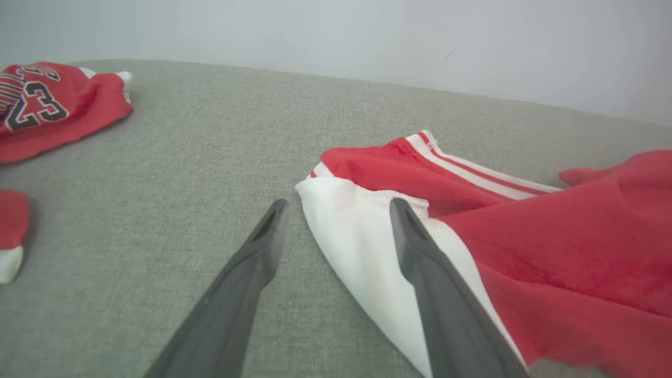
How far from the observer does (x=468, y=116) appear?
10.42 inches

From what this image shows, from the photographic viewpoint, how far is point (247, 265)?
75mm

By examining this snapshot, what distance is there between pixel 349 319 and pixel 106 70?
1.155 feet

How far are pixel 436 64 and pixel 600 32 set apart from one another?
0.277 metres

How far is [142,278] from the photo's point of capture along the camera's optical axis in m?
0.127

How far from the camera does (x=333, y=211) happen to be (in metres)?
0.137

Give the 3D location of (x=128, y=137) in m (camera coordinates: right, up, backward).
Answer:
(-0.160, 0.047, -0.190)

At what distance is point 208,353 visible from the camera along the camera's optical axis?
0.056m

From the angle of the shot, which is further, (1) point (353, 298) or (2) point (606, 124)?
(2) point (606, 124)

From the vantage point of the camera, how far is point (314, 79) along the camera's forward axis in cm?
28.5

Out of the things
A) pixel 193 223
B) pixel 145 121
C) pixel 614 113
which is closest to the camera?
pixel 193 223

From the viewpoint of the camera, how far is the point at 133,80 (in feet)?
0.822

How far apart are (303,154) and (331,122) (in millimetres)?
51

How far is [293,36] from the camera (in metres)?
0.414

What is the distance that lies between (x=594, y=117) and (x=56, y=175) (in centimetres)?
55.5

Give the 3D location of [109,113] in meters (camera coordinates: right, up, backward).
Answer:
(-0.180, 0.069, -0.194)

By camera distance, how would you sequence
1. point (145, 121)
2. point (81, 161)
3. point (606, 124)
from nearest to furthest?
point (81, 161) < point (145, 121) < point (606, 124)

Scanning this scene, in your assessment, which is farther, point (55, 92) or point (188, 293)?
point (55, 92)

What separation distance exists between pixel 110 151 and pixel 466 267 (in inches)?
9.62

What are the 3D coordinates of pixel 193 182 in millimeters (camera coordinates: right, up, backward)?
(-94, 11, -166)

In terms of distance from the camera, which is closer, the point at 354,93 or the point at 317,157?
the point at 317,157

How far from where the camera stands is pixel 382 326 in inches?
4.78

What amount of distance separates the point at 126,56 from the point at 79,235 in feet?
1.511
